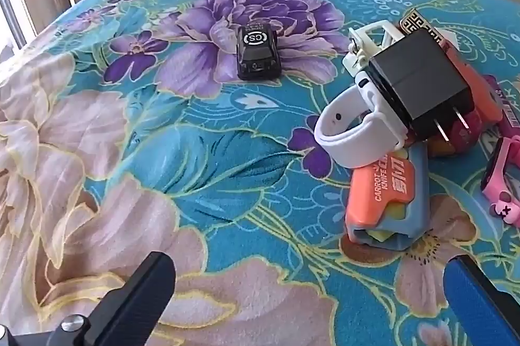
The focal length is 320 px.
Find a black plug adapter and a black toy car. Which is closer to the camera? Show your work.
Black plug adapter: pixel (417, 84), depth ≈ 16.0 cm
Black toy car: pixel (257, 51), depth ≈ 22.3 cm
Depths: 16.0 < 22.3
Answer: black plug adapter
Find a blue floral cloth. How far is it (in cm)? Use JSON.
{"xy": [143, 158], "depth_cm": 18.2}
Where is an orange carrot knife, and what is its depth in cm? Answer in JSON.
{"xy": [383, 195], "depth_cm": 14.9}
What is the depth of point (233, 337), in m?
0.122
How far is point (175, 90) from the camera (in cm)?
22.5
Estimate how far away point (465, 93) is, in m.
0.151
